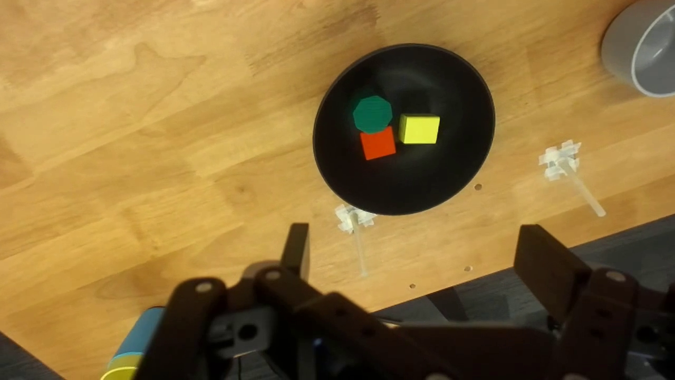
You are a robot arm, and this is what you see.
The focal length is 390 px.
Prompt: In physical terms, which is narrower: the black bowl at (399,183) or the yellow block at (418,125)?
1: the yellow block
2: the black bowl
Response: 1

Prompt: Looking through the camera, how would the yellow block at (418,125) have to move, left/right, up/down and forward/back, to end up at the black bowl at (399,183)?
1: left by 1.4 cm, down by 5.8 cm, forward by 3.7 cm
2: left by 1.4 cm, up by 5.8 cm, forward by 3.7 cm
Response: 1

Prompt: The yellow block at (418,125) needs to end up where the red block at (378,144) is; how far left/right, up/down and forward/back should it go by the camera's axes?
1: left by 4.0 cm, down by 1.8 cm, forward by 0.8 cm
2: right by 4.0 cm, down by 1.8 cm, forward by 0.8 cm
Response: 1

